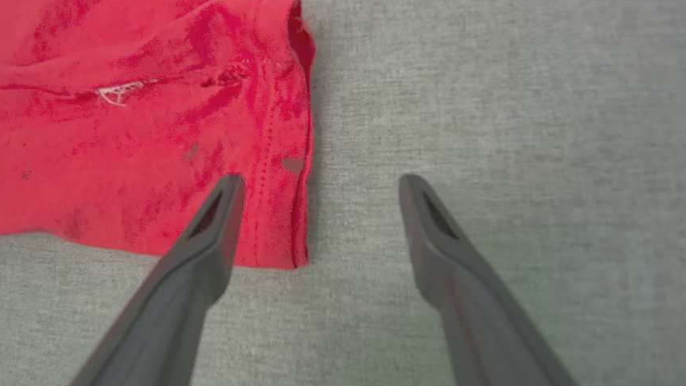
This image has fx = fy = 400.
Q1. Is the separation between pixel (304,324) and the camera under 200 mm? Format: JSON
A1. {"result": true}

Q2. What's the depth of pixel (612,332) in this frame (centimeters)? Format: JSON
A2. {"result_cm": 12}

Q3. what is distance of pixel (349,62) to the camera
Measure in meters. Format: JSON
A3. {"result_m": 0.14}

